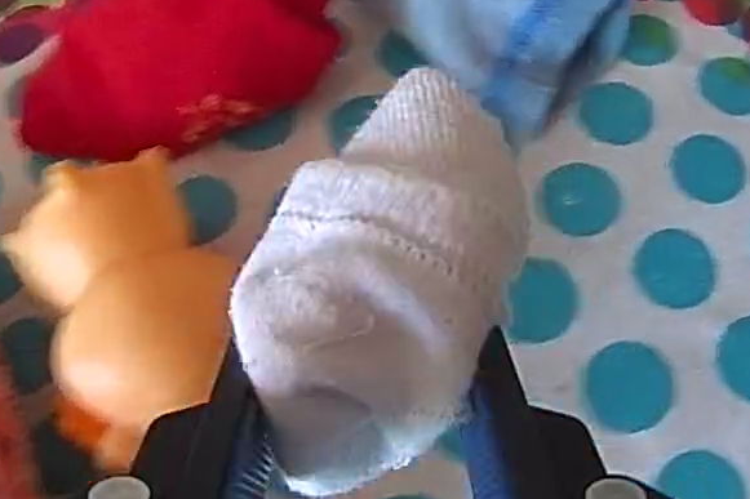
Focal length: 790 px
After spinning the image a half circle, would the orange toy lie right or left of centre? Answer in JSON.
Answer:
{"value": "right"}
If the orange toy and the white sock at (380, 270) were lined up directly in front of the lens without changing how far each is from it, which would stay fully visible, the orange toy or the white sock at (380, 270)? Answer in JSON.
Answer:
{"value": "the white sock"}
Is this statement false or true: the orange toy is not to the left of the white sock at (380, 270)? Answer in JSON.
Answer:
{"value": "false"}
If the gripper traveled in a straight line from the camera to each object, which trip would be longer, the white sock at (380, 270) or the orange toy? Answer in JSON.
Answer:
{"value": "the orange toy"}
